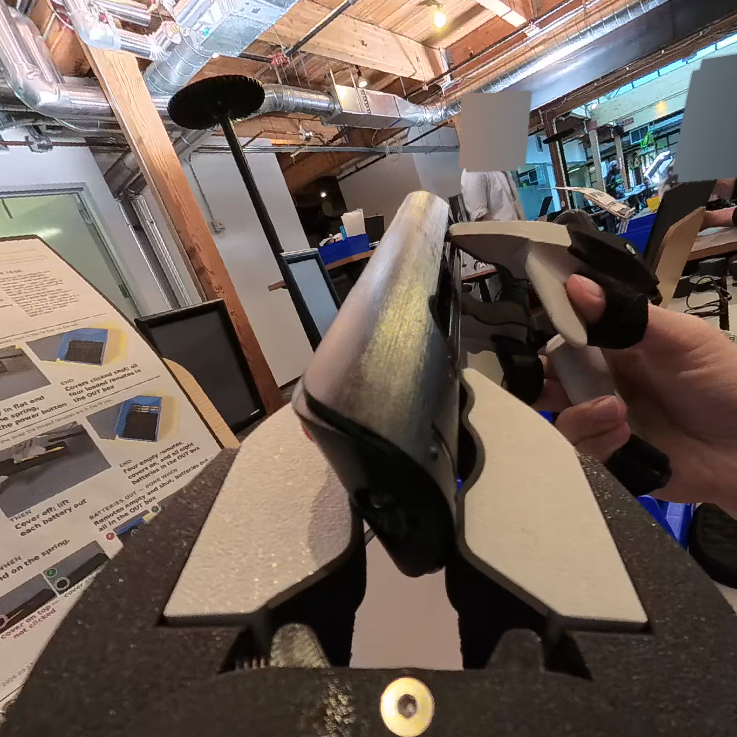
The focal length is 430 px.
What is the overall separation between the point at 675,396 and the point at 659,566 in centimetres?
15.8

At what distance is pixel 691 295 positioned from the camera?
129.4 centimetres

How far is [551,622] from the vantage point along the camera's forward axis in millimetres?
57

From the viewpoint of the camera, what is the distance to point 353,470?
0.070m

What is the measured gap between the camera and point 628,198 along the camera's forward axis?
15.535 ft

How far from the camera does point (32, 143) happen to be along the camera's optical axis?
11.857 ft

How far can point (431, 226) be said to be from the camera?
158mm

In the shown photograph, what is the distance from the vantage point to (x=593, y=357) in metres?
0.212

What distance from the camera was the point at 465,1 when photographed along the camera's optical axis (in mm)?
5064

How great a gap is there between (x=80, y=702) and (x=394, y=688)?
38mm

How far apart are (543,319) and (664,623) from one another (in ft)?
0.685

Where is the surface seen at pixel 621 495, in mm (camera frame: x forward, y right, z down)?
(77, 49, 25)

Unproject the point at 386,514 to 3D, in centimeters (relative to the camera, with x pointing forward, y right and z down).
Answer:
(7.3, 0.3, 2.6)

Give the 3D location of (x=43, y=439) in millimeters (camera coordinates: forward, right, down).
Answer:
(426, -292, 69)

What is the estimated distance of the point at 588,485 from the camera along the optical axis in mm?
81

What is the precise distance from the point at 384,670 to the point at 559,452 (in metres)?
0.059
